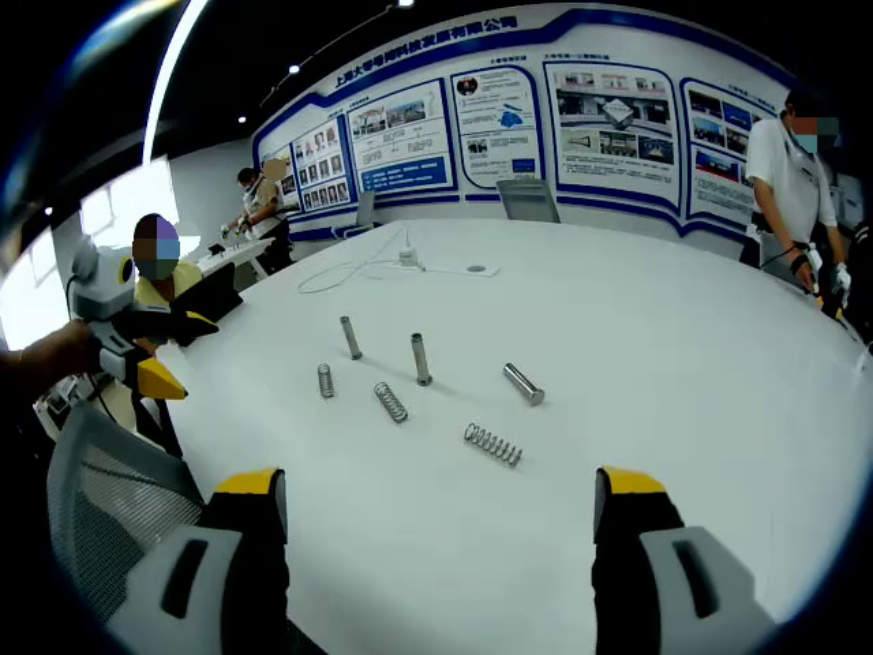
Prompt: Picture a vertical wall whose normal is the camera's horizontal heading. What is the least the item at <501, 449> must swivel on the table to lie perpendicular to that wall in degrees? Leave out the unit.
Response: 43

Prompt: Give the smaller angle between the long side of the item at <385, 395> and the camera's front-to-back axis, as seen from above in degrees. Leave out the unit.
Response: 30

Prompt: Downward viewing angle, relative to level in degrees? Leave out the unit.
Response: 30

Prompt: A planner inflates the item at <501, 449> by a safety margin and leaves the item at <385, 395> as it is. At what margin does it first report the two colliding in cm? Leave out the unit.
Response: 6.0

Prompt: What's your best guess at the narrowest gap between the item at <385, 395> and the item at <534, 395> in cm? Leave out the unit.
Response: 10.6

